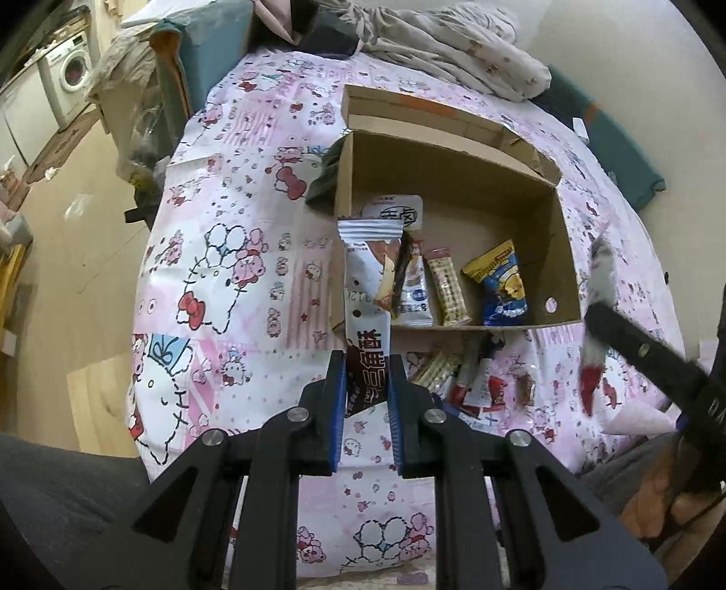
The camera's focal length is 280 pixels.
Question: What distance is the spot at pixel [571, 451] from the camera at in centimeters?
Answer: That's 26.4 centimeters.

Question: What distance is the cardboard box at [562, 254] from the camera at in centimeters?
Answer: That's 29.0 centimeters.

Question: What distance is the pink sheet at [253, 254] from the camera at in centimeters?
Answer: That's 30.5 centimeters.

Question: What distance is the spot at pixel [360, 391] from the camera at in centimeters?
Answer: That's 11.5 centimeters.

Question: What distance is the brown-and-white wafer packet at [368, 291] from the camera at in centimeters?
Answer: That's 10.1 centimeters.

Question: What distance is the spot at pixel [381, 440] from the camera at in centimeters?
Answer: That's 24.8 centimeters.

